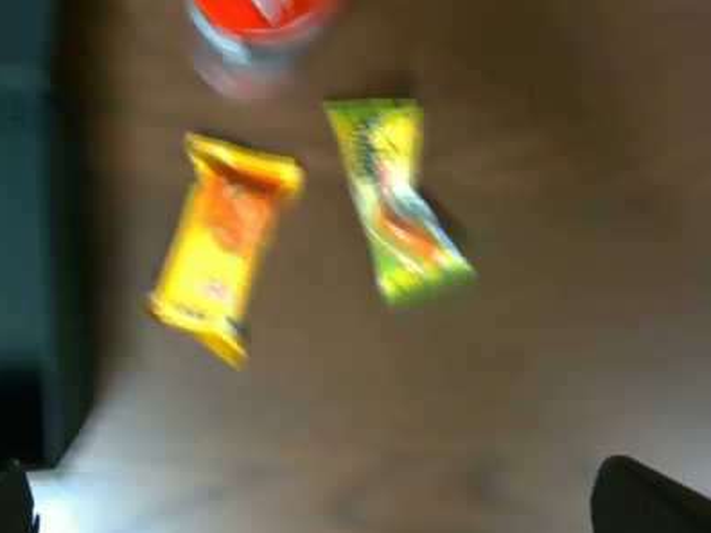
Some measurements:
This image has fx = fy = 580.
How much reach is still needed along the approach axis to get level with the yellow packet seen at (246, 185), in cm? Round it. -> 25 centimeters
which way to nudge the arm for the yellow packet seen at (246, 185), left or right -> left
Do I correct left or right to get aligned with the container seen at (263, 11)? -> left
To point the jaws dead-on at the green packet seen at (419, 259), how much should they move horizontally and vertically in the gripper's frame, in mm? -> right: 67 millimeters, down: 56 millimeters
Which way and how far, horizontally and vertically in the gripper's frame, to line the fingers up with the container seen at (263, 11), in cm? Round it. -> left: 2 centimeters, up: 8 centimeters
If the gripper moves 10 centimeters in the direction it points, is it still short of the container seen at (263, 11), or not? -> yes
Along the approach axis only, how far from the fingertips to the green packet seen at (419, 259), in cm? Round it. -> 25 centimeters
